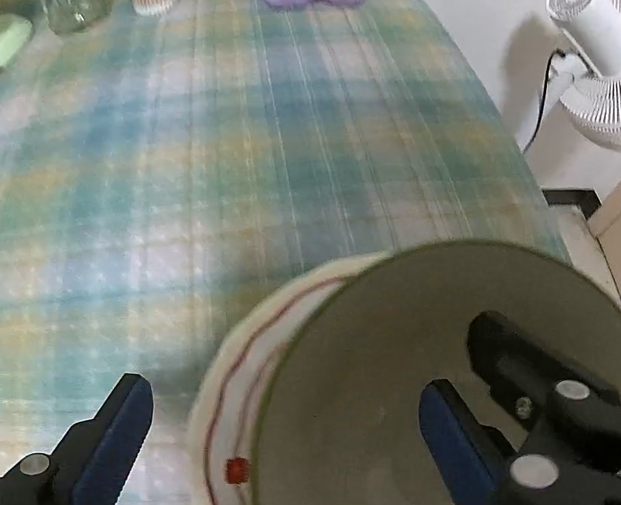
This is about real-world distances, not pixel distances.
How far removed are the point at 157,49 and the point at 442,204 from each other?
31.0 cm

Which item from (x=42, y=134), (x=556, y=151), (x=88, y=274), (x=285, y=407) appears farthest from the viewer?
(x=556, y=151)

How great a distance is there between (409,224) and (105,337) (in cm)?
20.8

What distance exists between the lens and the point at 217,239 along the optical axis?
0.264 m

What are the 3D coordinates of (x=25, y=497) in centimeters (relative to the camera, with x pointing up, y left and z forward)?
(-4.6, 5.3, 5.5)

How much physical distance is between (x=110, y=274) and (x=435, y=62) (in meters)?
0.349

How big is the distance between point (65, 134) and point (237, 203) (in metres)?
0.179

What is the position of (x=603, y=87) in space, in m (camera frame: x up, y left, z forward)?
(0.255, -0.453, 0.491)

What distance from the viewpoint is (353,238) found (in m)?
0.270

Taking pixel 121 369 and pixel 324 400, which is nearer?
pixel 324 400

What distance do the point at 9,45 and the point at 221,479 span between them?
52.8cm

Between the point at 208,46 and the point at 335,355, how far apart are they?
0.361 meters

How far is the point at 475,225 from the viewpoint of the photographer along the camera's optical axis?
0.281m

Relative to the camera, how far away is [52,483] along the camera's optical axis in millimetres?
61

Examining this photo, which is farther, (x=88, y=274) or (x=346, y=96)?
(x=346, y=96)

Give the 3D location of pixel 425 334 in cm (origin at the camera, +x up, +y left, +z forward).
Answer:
(-2.5, -3.6, 12.6)

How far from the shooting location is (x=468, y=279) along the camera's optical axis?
121mm

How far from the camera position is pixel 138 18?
1.317ft

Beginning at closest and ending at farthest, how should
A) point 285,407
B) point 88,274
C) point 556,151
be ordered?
point 285,407, point 88,274, point 556,151

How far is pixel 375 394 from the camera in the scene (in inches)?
4.89

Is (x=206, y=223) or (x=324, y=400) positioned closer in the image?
(x=324, y=400)

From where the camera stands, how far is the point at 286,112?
324 millimetres

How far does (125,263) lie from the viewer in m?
0.253
